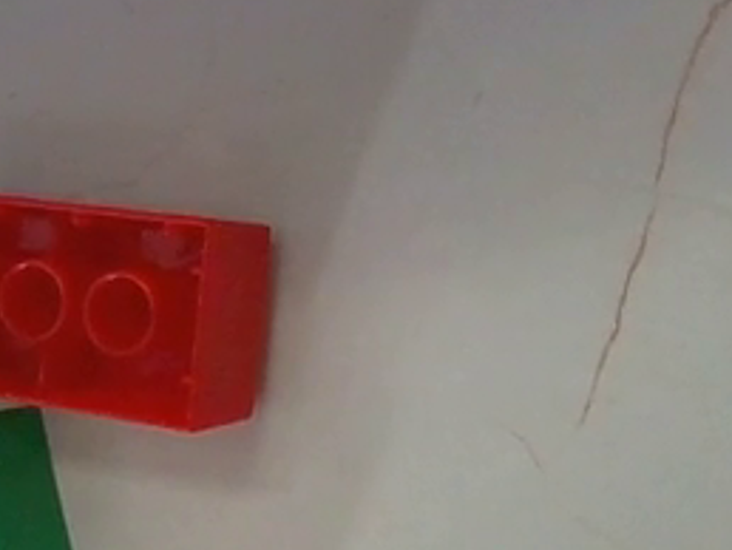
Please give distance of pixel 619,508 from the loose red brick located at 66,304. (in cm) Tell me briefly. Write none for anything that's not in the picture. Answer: The distance from pixel 619,508 to the loose red brick located at 66,304 is 9.0cm.
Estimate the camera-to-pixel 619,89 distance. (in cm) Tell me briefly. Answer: Along the camera's viewing axis, pixel 619,89 is 16.3cm out.
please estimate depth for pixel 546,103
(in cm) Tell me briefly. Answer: Pixel 546,103 sits 16.8cm from the camera.
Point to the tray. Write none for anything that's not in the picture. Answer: none
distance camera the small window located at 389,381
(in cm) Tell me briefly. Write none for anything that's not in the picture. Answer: none
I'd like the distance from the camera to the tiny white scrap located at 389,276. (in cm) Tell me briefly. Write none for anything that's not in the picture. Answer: none
